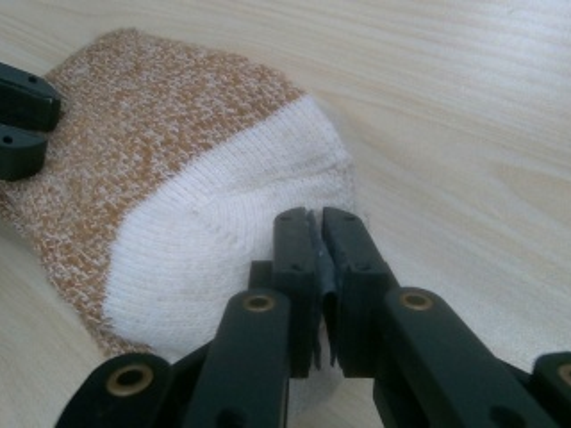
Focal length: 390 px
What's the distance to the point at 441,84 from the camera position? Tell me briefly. Relative to the camera, the point at 441,84 sits at a depth of 6.7 in.
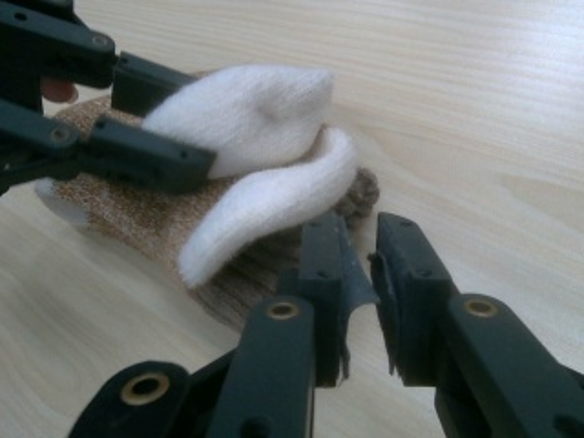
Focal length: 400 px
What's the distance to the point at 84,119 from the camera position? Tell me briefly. Relative to the camera, the point at 84,119 sits at a depth of 7.9 in.
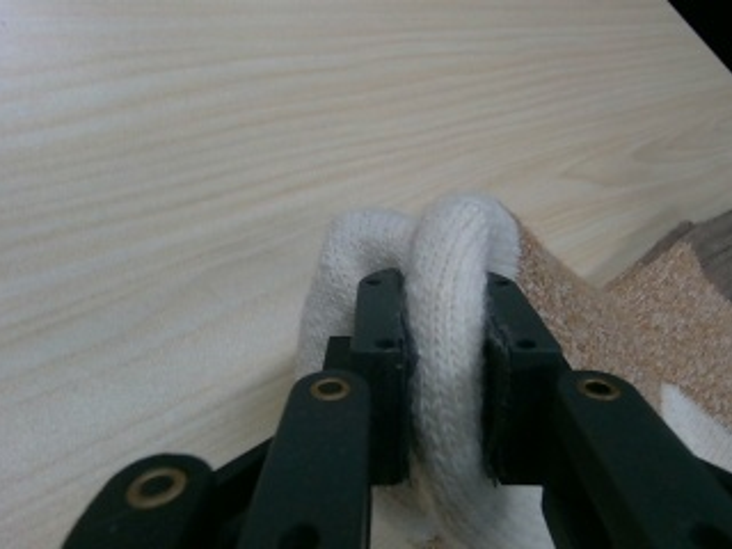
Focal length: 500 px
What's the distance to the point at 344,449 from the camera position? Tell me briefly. Relative to the camera, the point at 344,449 sits at a depth of 2.4 in.
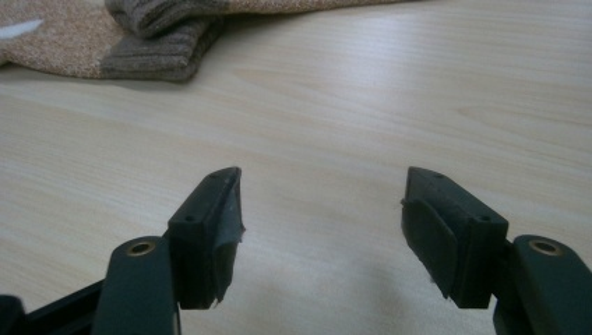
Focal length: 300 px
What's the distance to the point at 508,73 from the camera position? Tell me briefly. Relative to the camera, the point at 508,73 sits at a depth of 7.0 in.
